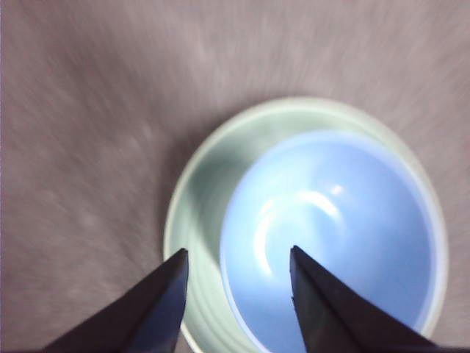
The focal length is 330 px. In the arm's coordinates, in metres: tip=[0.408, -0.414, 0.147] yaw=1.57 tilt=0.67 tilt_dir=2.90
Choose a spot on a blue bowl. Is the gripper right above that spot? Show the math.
Blue bowl: at (328, 193)
Going straight down, the gripper lands at: (212, 265)
Offset right in the picture ≈ 0.085 m
Offset up in the picture ≈ 0.053 m
Picture right, in the arm's axes = (cos(yaw), sin(yaw)) = (cos(1.57), sin(1.57)) = (0.001, 1.000)
Picture up, in the arm's axes = (-sin(yaw), cos(yaw)) = (-1.000, 0.001)
Move = offset right · picture right + offset up · picture up = 0.085 · (0.001, 1.000) + 0.053 · (-1.000, 0.001) = (-0.053, 0.085) m
Goal = tip + move = (0.408, -0.414) + (-0.053, 0.085) = (0.355, -0.329) m
Length of the move = √((-0.053)² + 0.085²) = 0.100 m
Lined up (within 0.02 m)? 0.100 ≥ 0.02, so no
